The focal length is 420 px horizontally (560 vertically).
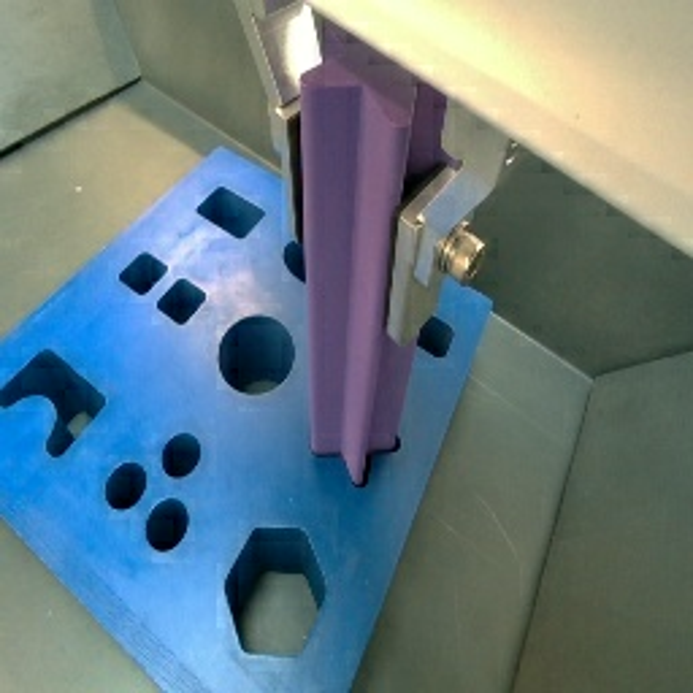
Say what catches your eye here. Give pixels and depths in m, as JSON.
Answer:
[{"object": "board", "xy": [120, 542], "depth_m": 0.182}]

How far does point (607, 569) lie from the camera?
0.21 meters

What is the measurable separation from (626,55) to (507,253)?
0.868ft

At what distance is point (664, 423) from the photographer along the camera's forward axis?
240 mm

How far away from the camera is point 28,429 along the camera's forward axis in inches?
8.14

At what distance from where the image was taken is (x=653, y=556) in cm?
20.1

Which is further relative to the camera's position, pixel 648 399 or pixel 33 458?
pixel 648 399

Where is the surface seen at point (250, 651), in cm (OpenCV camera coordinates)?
(-4.4, 11.5, 21.0)

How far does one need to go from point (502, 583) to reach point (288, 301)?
17.4 cm

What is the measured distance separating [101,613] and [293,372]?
119 mm

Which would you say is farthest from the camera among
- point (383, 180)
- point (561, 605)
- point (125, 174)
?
point (125, 174)

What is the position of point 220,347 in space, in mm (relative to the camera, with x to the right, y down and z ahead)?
(-68, 1, 242)

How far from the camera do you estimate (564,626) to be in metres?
0.21

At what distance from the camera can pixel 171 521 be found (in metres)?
0.20

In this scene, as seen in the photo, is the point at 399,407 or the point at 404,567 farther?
the point at 404,567

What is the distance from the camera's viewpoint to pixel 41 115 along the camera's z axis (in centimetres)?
40.8

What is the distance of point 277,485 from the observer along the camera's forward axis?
20.0 cm

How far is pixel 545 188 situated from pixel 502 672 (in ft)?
0.73
